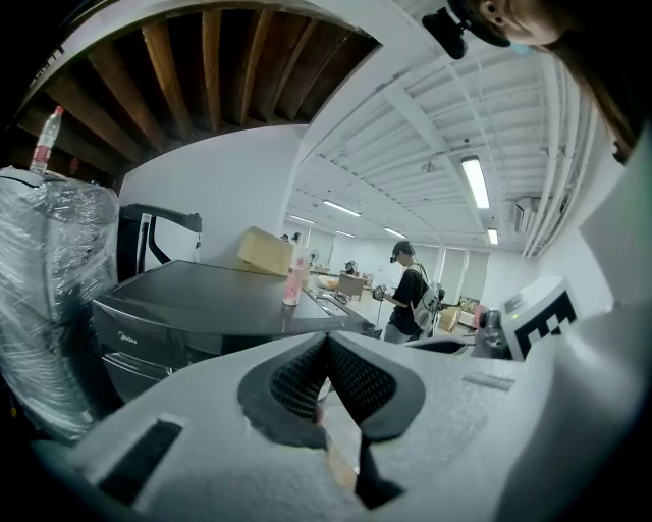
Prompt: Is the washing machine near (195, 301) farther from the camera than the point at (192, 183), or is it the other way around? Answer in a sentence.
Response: Between the washing machine near (195, 301) and the point at (192, 183), the more distant from the lens is the point at (192, 183).

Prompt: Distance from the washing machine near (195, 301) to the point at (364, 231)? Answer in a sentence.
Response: The straight-line distance between the point at (364, 231) and the washing machine near (195, 301) is 5.58 metres.

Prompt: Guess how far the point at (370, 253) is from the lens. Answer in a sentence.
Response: Seen from the camera, the point at (370, 253) lies at a depth of 5.74 metres.

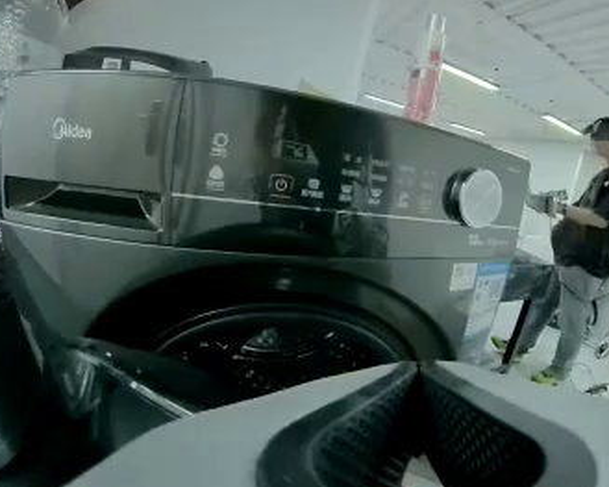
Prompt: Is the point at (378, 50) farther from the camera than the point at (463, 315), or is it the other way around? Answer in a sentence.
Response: Between the point at (378, 50) and the point at (463, 315), the more distant from the lens is the point at (378, 50).

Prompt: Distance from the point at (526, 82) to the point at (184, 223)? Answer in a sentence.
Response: The straight-line distance between the point at (184, 223) and the point at (526, 82) is 4.76 metres.

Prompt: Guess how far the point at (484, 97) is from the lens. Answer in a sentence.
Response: Seen from the camera, the point at (484, 97) lies at a depth of 3.77 metres.

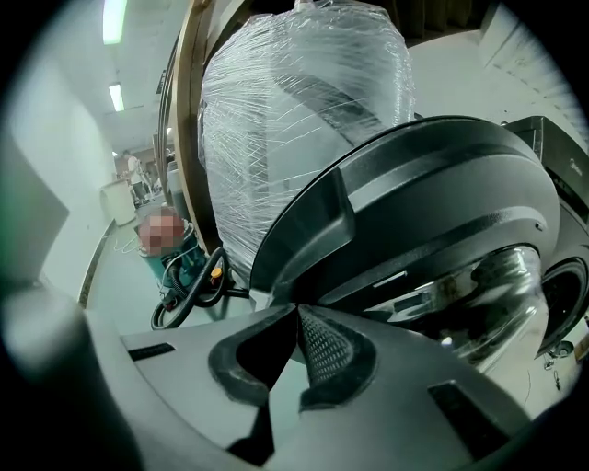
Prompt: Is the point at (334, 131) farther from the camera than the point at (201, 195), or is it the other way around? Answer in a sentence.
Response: Between the point at (334, 131) and the point at (201, 195), the more distant from the lens is the point at (201, 195).

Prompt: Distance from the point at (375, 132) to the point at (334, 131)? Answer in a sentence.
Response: The straight-line distance between the point at (334, 131) and the point at (375, 132) is 0.08 metres.

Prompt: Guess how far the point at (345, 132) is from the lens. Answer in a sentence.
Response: Seen from the camera, the point at (345, 132) lies at a depth of 0.20 metres.

